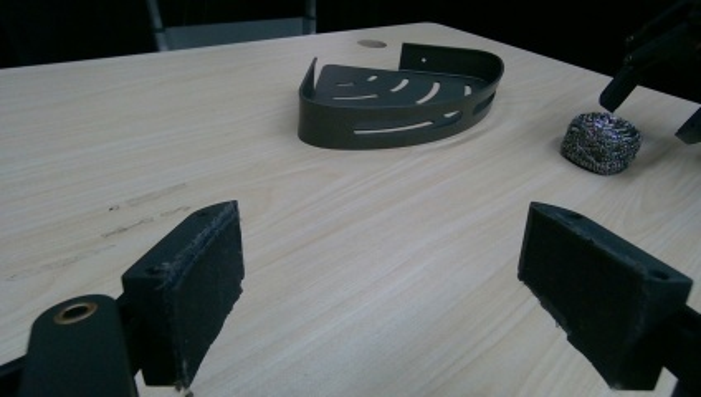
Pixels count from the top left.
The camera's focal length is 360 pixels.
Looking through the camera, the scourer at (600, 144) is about 31 cm away.
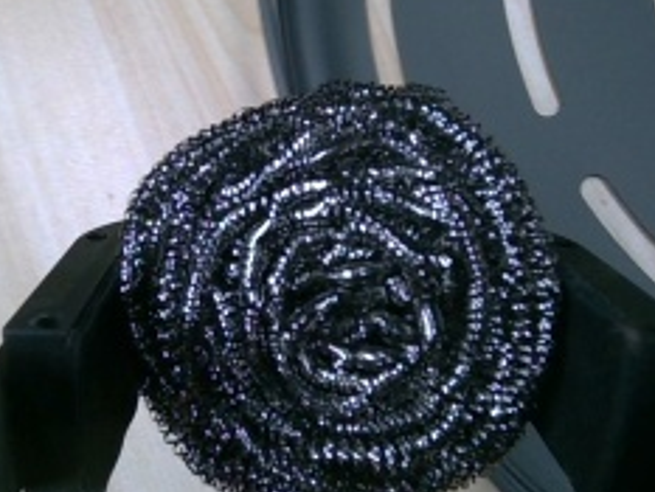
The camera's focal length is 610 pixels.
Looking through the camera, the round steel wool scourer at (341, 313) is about 6 cm away.
